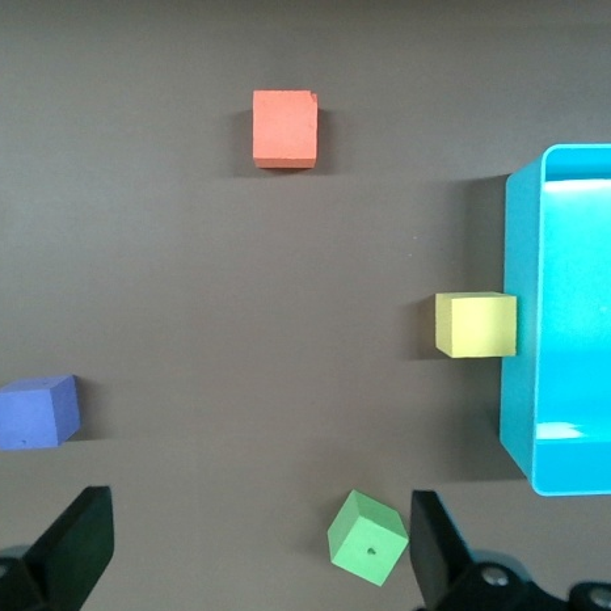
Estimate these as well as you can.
### Can you estimate how wide the green cube at (367, 534) actually is?
A) 80 millimetres
B) 157 millimetres
C) 41 millimetres
D) 21 millimetres
A) 80 millimetres

### distance camera the blue block at (36, 413)
A) 1046 millimetres
B) 501 millimetres
C) 724 millimetres
B) 501 millimetres

### What distance is there between the green cube at (367, 534) and the top block at (283, 114)?
A) 423 millimetres
B) 271 millimetres
A) 423 millimetres

